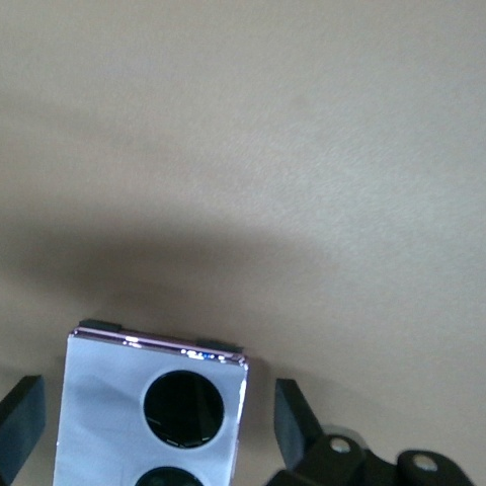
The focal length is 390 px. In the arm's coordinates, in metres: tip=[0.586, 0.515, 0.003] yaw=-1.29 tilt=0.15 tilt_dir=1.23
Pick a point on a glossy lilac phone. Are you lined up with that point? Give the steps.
Glossy lilac phone: pixel (154, 411)
Where the gripper would land: (163, 387)
Offset right in the picture ~ -0.001 m
Offset up in the picture ~ -0.005 m
Picture right, in the arm's axes = (cos(yaw), sin(yaw)) = (cos(-1.29), sin(-1.29)) = (0.277, -0.961)
Picture up, in the arm's axes = (-sin(yaw), cos(yaw)) = (0.961, 0.277)
Move = offset right * picture right + offset up * picture up = -0.001 * (0.277, -0.961) + (-0.005) * (0.961, 0.277) = (-0.005, 0.000) m
Goal = tip + move = (0.586, 0.515) + (-0.005, 0.000) = (0.581, 0.515) m
Length of the move = sqrt((-0.005)**2 + 0.000**2) = 0.005 m
Lined up (within 0.02 m)? 0.005 < 0.02, so yes
